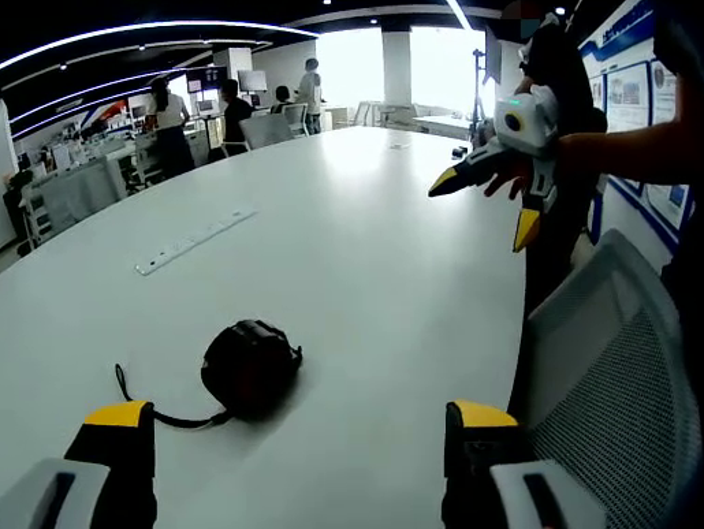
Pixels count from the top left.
The spot at pixel (332, 107) or the spot at pixel (317, 477), which one's closer? Tell me briefly. The spot at pixel (317, 477).
The spot at pixel (159, 208) or the spot at pixel (413, 398), which one's closer? Tell me briefly. The spot at pixel (413, 398).
The spot at pixel (151, 148) or the spot at pixel (161, 70), which one's closer? Tell me briefly. The spot at pixel (151, 148).
From this vantage point, how far off is the spot at pixel (393, 334)? (Unit: millimeters) Tell me briefly. 341 mm or so.
Let me check the distance from the spot at pixel (393, 334) to the spot at pixel (317, 477). (Unit: millimeters) Tell me briefly. Close to 190 mm.
The spot at pixel (159, 208) and the spot at pixel (151, 148): distance? (Unit: millimeters) Answer in a sentence. It comes to 2729 mm.
